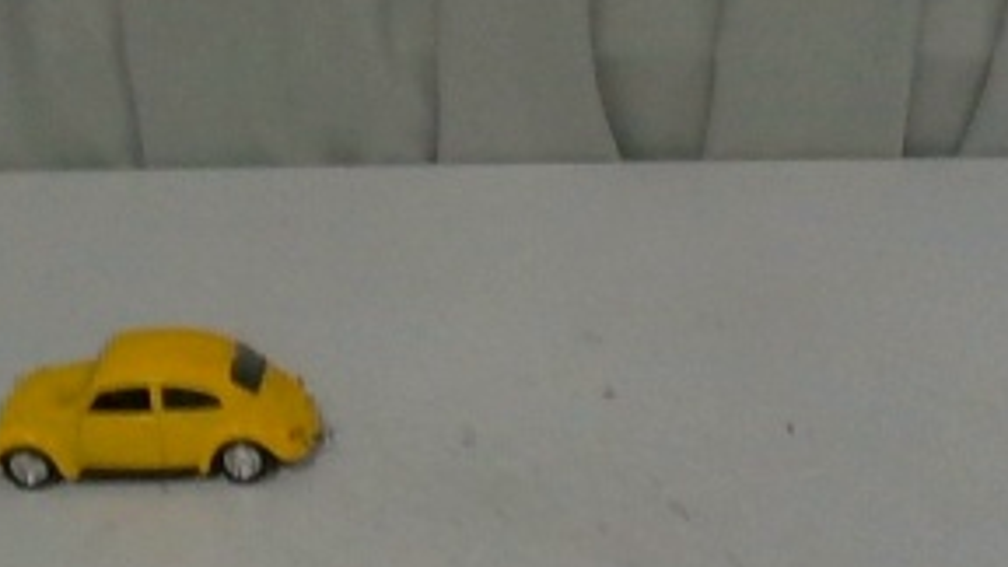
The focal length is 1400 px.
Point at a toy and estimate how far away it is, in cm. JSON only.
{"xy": [176, 404], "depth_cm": 47.2}
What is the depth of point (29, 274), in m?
0.640
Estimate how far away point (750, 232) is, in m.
0.686
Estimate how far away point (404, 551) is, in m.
0.473
